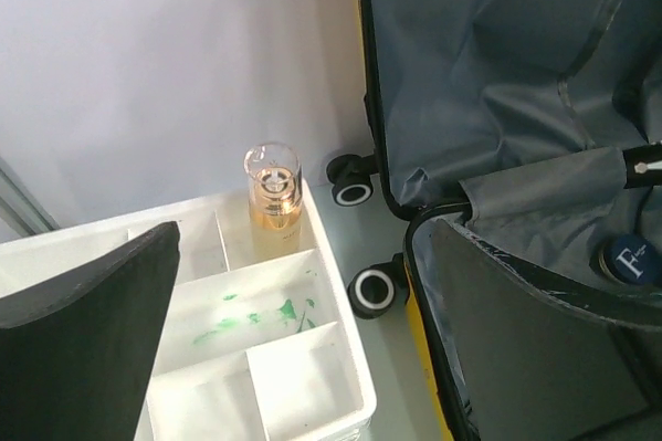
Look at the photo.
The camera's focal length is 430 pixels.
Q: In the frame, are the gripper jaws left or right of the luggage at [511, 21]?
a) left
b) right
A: a
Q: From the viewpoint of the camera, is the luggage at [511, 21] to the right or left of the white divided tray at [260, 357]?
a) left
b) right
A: b
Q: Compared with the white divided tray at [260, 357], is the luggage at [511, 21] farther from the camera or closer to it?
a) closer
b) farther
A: b
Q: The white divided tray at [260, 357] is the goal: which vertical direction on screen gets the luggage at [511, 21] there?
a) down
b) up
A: a
